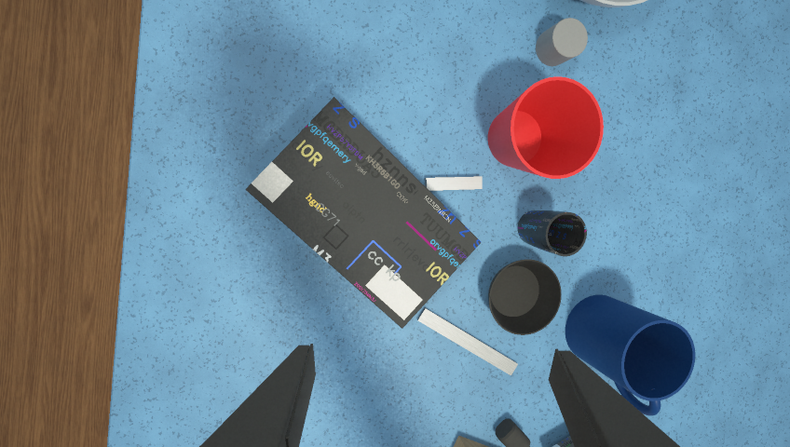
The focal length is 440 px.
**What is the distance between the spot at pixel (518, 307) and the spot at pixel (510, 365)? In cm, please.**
Roughly 6.7 cm

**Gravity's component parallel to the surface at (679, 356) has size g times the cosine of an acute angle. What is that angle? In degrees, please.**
Roughly 0°

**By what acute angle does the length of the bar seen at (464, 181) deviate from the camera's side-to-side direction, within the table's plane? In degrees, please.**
Roughly 1°

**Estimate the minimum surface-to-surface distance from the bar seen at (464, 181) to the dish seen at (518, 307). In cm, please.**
Roughly 8.3 cm

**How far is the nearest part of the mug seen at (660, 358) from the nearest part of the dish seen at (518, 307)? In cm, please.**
Roughly 3.6 cm

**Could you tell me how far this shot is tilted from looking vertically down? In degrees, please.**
Roughly 11°

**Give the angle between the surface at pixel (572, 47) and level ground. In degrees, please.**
Roughly 0°

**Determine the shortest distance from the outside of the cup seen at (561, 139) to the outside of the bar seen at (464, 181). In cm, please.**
Roughly 2.5 cm

